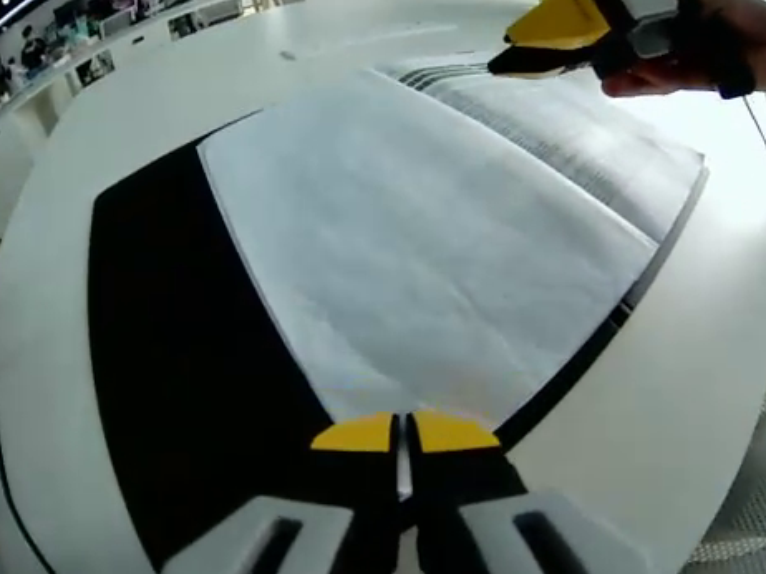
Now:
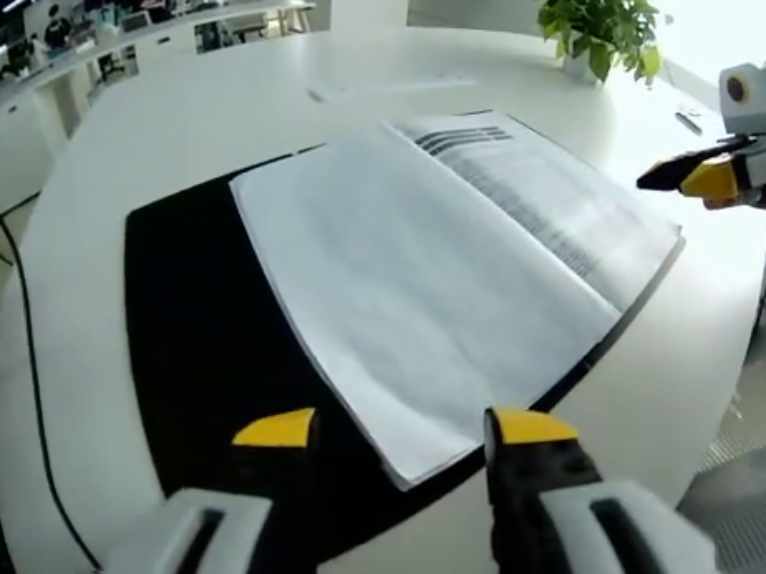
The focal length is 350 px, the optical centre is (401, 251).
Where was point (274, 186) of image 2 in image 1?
[243, 142]
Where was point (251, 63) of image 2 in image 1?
[223, 38]
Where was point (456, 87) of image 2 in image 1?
[439, 31]
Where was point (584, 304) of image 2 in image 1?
[615, 234]
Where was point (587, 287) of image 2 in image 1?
[615, 215]
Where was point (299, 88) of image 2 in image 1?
[271, 51]
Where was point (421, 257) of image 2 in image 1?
[413, 194]
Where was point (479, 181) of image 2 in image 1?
[473, 110]
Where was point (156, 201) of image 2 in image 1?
[124, 178]
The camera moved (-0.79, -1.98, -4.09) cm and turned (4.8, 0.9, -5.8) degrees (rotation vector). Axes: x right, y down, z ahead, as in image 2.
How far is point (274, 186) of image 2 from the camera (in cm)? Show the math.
Same point in image 1: (243, 142)
Lens distortion: too large to triangulate
Depth ≈ 29.3 cm
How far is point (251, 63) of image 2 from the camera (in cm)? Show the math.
Same point in image 1: (223, 38)
Lens distortion: too large to triangulate
Depth ≈ 61.1 cm
